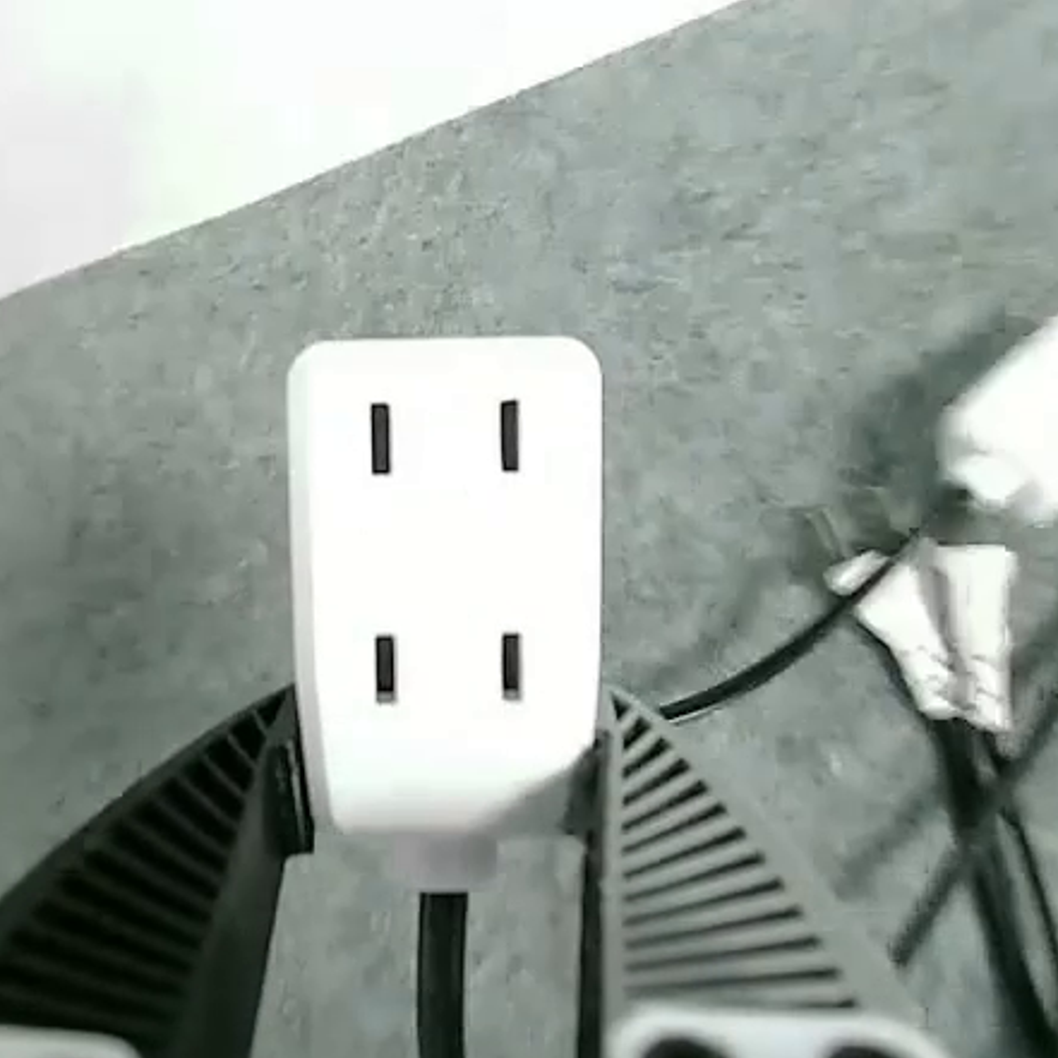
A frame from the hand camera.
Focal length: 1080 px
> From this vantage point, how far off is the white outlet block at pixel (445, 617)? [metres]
About 0.112 m
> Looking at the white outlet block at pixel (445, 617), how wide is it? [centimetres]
About 3.2 cm
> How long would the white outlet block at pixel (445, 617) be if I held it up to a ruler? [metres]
About 0.053 m
